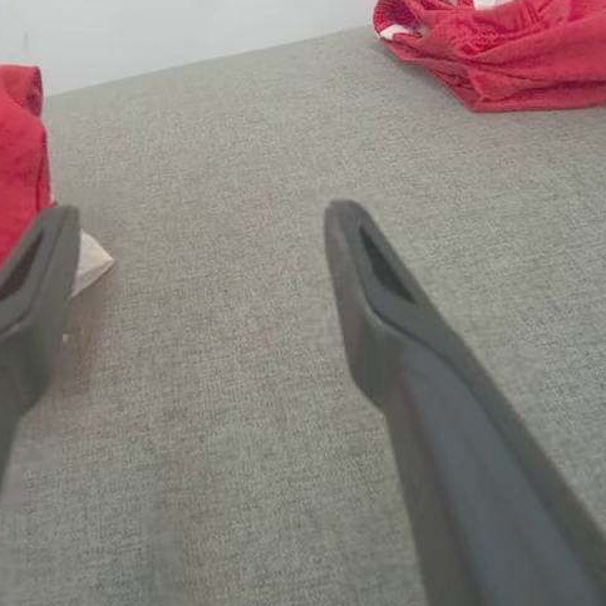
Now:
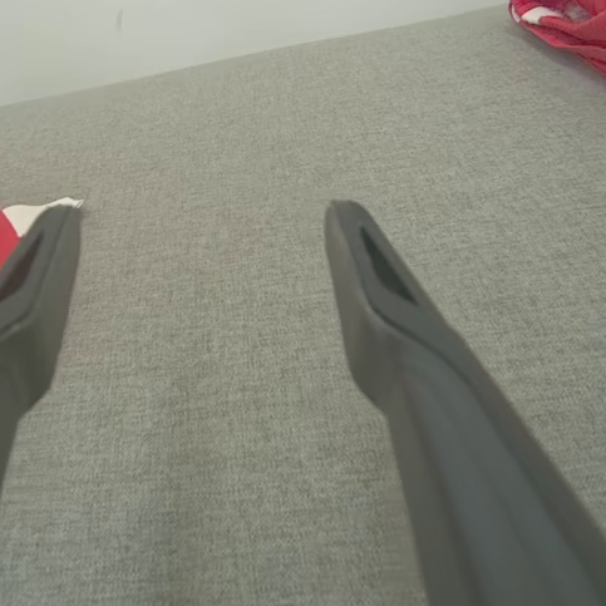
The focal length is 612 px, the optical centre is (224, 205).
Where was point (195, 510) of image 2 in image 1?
[52, 474]
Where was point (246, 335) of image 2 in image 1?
[110, 323]
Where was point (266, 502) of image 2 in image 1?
[114, 462]
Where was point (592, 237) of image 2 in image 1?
[412, 222]
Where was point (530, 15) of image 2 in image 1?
[386, 32]
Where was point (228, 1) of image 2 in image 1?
[132, 23]
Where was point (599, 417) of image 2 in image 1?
hidden
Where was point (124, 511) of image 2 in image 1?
out of view
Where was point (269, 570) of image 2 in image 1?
[112, 518]
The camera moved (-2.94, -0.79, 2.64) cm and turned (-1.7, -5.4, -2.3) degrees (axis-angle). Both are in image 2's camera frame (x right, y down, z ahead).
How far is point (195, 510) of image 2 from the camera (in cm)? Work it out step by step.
In image 1: (52, 474)
Lens distortion: small
Without the rotation = (52, 474) rotated by (1.7, 5.4, 2.3) degrees = (105, 441)
Parallax in x = 105 - 195 = -90 px
Pixels from centre = 105 - 224 = -119 px
Depth = (focal length * move right - pixels from centre * move ahead) / parallax = (612 * (-2.94) - (-119) * 2.64) / (-90) = (-1799.28 - (-314.16)) / (-90) = -1485.12 / (-90) = 16.5 cm
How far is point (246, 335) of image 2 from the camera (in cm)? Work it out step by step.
In image 1: (110, 323)
Lens distortion: small
Without the rotation = (110, 323) rotated by (1.7, 5.4, 2.3) degrees = (165, 299)
Parallax in x = 165 - 246 = -81 px
Pixels from centre = 165 - 224 = -59 px
Depth = (focal length * move right - pixels from centre * move ahead) / parallax = (612 * (-2.94) - (-59) * 2.64) / (-81) = (-1799.28 - (-155.76)) / (-81) = -1643.52 / (-81) = 20.3 cm
